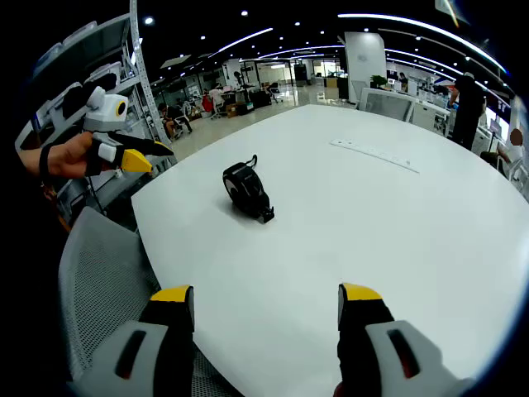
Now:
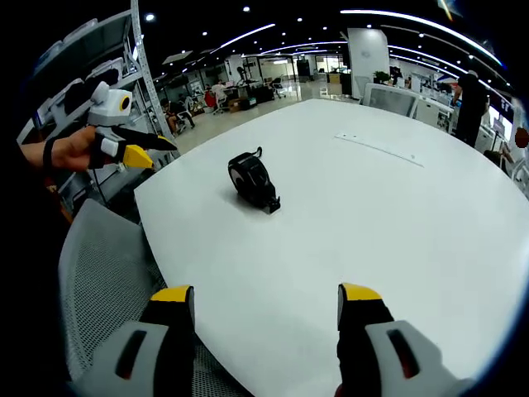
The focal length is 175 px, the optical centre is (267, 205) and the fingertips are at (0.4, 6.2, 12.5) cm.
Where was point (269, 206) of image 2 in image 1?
[263, 216]
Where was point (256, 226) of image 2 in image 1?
[252, 234]
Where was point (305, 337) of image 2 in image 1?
[303, 340]
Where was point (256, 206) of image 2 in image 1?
[250, 216]
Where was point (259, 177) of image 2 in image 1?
[253, 187]
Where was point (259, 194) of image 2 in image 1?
[253, 204]
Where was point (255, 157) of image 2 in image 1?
[249, 167]
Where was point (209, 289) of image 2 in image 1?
[207, 294]
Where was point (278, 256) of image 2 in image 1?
[274, 264]
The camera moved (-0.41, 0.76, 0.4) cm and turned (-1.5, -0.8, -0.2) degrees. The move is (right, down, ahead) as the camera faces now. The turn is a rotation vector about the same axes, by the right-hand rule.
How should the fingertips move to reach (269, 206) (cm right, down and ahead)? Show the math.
Match in image 1: (263, 216)
Lens distortion: small
Corrected for the turn = (263, 216) rotated by (1.5, 0.8, 0.2) degrees = (265, 211)
Parallax in y = 211 − 206 = 5 px, too small to triangulate
Depth ≈ 29.7 cm
Right of the camera = (x − centre x) × depth ÷ focal length = (269 − 267) × 29.7 ÷ 175 = 0.3 cm
Down from the camera = (y − centre y) × depth ÷ focal length = (206 − 205) × 29.7 ÷ 175 = 0.2 cm
Offset = (right, down, depth) − fingertips = (0.3, 0.2, 29.7) − (0.4, 6.2, 12.5) = (-0.1, -6.0, 17.2) cm
Between the fingers? no
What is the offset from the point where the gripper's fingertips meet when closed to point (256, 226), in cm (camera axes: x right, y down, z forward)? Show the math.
Match in image 1: (252, 234)
Lens distortion: small
Corrected for the turn = (252, 234) rotated by (1.5, 0.8, 0.2) degrees = (254, 229)
Parallax in y = 229 − 226 = 3 px, too small to triangulate
Depth ≈ 28.5 cm
Right of the camera = (x − centre x) × depth ÷ focal length = (256 − 267) × 28.5 ÷ 175 = -1.8 cm
Down from the camera = (y − centre y) × depth ÷ focal length = (226 − 205) × 28.5 ÷ 175 = 3.4 cm
Offset = (right, down, depth) − fingertips = (-1.8, 3.4, 28.5) − (0.4, 6.2, 12.5) = (-2.2, -2.8, 16.0) cm
Between the fingers? no
